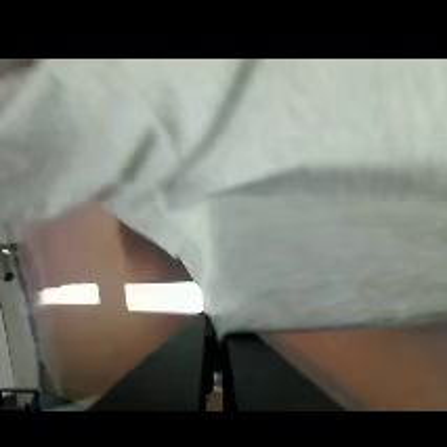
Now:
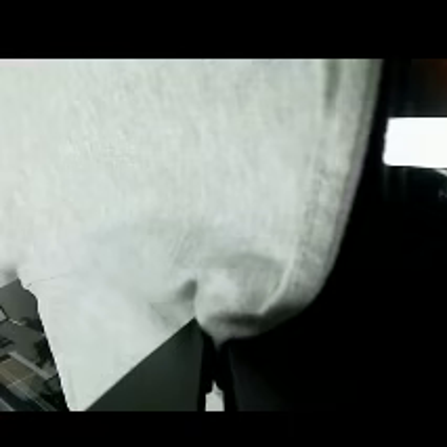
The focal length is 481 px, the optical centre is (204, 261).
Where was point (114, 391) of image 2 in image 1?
on the gripper
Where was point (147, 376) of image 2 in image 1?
on the gripper
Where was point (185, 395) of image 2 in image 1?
on the gripper
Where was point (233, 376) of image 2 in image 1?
on the gripper
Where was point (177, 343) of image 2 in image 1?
on the gripper
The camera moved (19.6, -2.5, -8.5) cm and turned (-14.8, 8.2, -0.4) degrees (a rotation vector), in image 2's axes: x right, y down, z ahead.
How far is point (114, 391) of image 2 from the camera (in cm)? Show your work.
Same point in image 1: it moves with the camera, so can't triangulate
Depth by eye ≈ 10.6 cm
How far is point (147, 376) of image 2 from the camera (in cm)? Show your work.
Same point in image 1: it moves with the camera, so can't triangulate
Depth by eye ≈ 11.4 cm
